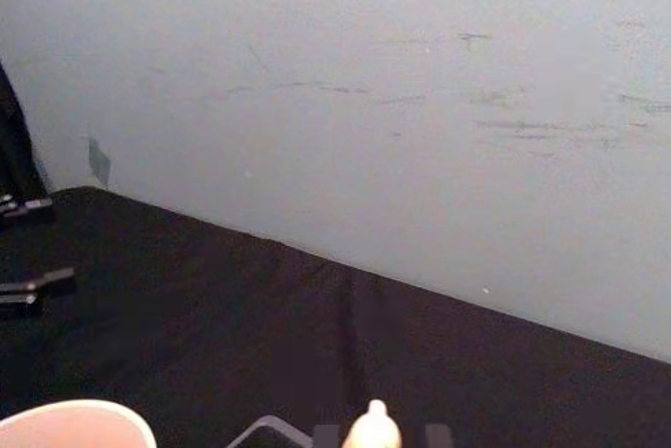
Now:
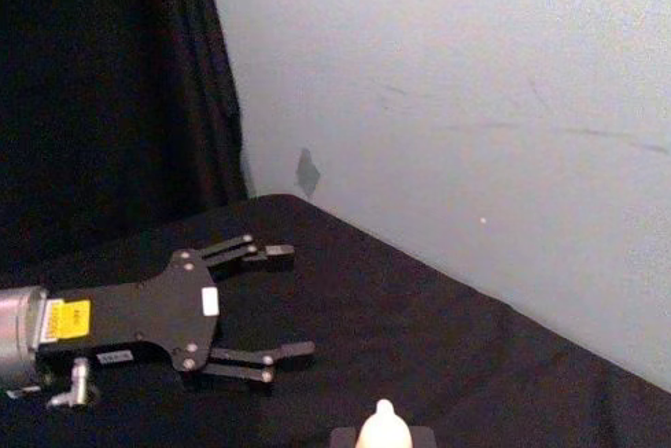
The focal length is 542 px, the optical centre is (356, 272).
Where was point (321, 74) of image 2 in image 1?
[90, 65]
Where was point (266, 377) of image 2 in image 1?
[30, 299]
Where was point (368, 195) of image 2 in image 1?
[155, 173]
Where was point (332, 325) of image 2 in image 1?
[126, 285]
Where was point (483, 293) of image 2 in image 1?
[261, 238]
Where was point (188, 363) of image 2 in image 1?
out of view
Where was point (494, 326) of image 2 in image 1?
[267, 260]
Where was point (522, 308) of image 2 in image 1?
[291, 243]
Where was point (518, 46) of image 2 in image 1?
[235, 20]
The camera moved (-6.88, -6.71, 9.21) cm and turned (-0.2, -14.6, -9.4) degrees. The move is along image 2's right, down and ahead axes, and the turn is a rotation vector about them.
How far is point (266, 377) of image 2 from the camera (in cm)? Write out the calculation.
Same point in image 1: (30, 299)
Lens distortion: small
Corrected for the turn = (30, 299) rotated by (0.2, 14.6, 9.4) degrees = (196, 257)
Shift in y = 257 − 377 = -120 px
Pixels from centre = 257 − 272 = -15 px
Depth = (focal length × move down − pixels from centre × move ahead) / shift = (542 × (-6.71) − (-15) × 9.21) / (-120) = (-3636.82 − (-138.15)) / (-120) = -3498.67 / (-120) = 29.2 cm
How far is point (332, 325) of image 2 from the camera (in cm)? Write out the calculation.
Same point in image 1: (126, 285)
Lens distortion: small
Corrected for the turn = (126, 285) rotated by (0.2, 14.6, 9.4) degrees = (276, 258)
Shift in y = 258 − 325 = -67 px
Pixels from centre = 258 − 272 = -14 px
Depth = (focal length × move down − pixels from centre × move ahead) / shift = (542 × (-6.71) − (-14) × 9.21) / (-67) = (-3636.82 − (-128.94)) / (-67) = -3507.88 / (-67) = 52.4 cm
